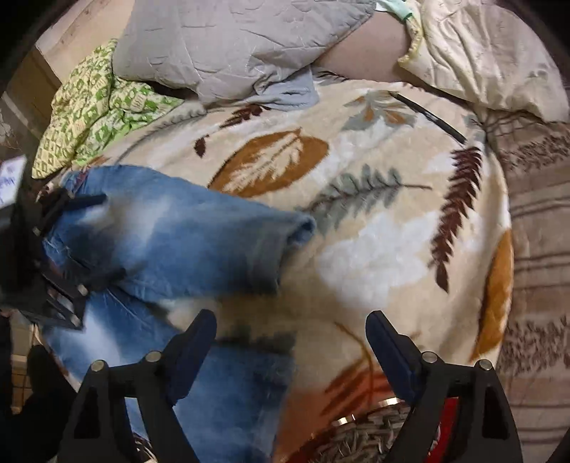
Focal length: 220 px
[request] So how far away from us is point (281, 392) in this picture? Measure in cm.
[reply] ~15.2cm
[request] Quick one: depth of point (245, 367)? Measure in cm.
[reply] ~16.2cm
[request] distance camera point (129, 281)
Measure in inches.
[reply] ~7.8in
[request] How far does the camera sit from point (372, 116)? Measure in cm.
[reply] ~26.2cm
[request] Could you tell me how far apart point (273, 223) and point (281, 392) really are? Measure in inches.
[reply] ~5.3in
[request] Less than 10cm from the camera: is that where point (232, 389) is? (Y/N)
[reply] N
